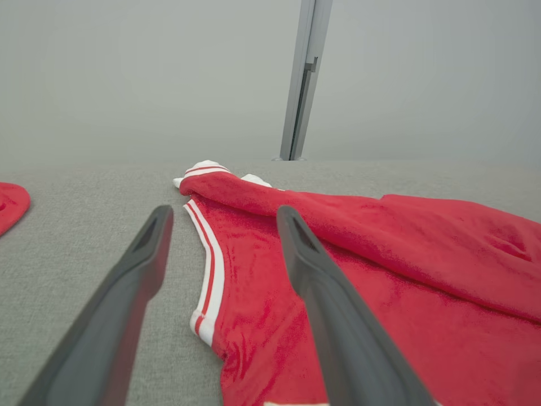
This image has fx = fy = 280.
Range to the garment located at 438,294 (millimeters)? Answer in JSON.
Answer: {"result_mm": 241}
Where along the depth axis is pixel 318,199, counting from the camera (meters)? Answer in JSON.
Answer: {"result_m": 0.29}
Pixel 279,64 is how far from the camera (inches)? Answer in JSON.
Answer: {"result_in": 25}
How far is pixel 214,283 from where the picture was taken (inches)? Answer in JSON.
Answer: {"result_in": 9}
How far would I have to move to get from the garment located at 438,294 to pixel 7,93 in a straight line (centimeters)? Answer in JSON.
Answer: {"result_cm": 85}
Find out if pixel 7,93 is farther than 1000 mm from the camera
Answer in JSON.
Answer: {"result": false}
